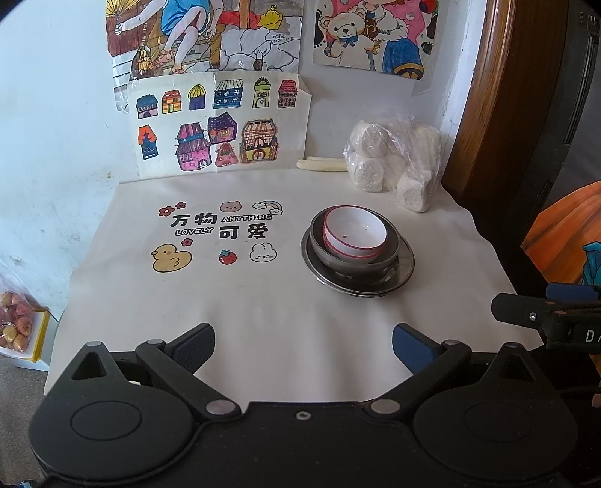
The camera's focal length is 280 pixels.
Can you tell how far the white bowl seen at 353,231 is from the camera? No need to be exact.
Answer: 38 cm from the camera.
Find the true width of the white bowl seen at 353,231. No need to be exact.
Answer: Close to 9 cm.
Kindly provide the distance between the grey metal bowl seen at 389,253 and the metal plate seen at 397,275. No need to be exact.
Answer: Straight line: 4 cm.
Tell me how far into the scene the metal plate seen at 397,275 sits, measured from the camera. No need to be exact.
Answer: The metal plate seen at 397,275 sits about 38 cm away.
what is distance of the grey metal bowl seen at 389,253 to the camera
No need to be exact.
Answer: 36 cm, roughly.
